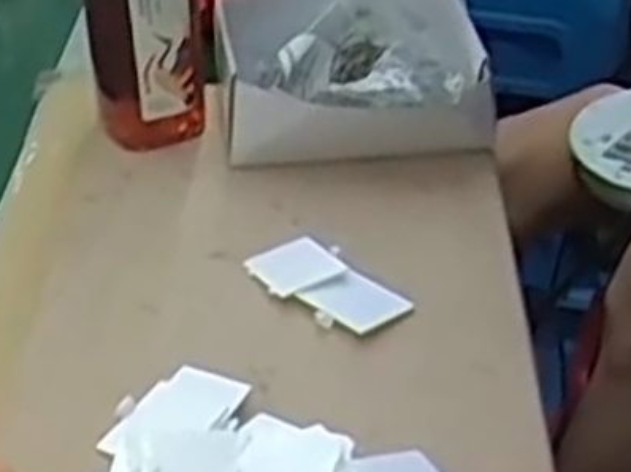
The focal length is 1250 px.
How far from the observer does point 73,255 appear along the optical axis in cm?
79.3

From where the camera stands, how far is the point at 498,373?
716 mm

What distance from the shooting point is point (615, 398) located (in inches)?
36.89

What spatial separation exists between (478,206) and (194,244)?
0.618ft

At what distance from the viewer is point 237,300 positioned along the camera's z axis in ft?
2.51

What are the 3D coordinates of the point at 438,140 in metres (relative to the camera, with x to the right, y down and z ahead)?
(0.083, -0.065, 0.848)

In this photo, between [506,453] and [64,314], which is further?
[64,314]

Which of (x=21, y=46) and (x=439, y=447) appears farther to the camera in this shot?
(x=21, y=46)

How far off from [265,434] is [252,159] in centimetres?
29.0

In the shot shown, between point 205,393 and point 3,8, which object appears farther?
point 3,8

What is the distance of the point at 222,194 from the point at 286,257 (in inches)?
4.43

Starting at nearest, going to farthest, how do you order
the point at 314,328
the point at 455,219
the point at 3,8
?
the point at 314,328, the point at 455,219, the point at 3,8

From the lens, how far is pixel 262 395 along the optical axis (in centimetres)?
68.8

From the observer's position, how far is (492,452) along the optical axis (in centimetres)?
63.0

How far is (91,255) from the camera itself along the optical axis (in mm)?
792

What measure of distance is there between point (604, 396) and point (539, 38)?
648mm

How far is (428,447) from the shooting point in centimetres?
65.6

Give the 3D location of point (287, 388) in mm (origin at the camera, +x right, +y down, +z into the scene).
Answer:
(-15, 84, 690)

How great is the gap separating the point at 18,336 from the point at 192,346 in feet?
0.36

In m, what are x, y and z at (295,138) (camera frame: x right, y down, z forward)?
(-0.014, -0.067, 0.858)

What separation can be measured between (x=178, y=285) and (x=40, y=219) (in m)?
0.13

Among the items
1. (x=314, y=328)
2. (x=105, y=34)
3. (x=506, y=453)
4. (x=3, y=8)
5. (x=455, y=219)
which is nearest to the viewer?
(x=506, y=453)

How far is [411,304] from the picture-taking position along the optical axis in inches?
29.26
